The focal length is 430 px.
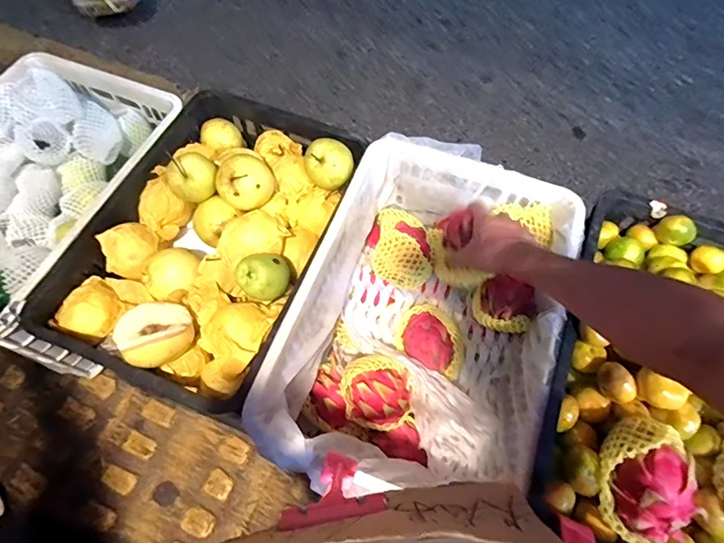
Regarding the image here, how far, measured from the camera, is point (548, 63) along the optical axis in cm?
146.4

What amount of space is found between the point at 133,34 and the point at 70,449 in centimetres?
137.9

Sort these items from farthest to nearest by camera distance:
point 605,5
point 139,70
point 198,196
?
point 605,5
point 139,70
point 198,196

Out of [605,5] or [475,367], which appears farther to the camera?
[605,5]

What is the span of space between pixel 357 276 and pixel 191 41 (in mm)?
1242

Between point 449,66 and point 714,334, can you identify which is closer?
point 714,334

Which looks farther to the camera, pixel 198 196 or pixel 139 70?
pixel 139 70

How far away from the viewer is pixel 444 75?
1.412 m

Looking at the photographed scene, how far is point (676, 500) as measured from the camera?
46.7 centimetres

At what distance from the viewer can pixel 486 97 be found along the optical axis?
1.369 meters

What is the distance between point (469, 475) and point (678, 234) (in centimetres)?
45.9

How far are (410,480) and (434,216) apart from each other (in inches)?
18.65

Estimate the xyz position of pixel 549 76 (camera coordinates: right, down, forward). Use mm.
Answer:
(615, -639, 1432)

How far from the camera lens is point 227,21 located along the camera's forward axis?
1.520 meters

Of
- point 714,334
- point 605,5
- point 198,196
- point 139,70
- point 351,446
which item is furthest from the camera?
point 605,5

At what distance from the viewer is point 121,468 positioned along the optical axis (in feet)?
2.525

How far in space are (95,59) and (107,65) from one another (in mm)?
51

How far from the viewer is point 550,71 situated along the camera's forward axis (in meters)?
1.442

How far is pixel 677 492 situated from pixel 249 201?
0.643 metres

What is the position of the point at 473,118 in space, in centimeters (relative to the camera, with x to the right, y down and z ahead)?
(33.9, -46.3, 132.5)

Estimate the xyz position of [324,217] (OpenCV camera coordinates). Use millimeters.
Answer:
(-62, -89, 716)

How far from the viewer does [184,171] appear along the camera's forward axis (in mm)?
660

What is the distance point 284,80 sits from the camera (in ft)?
4.520
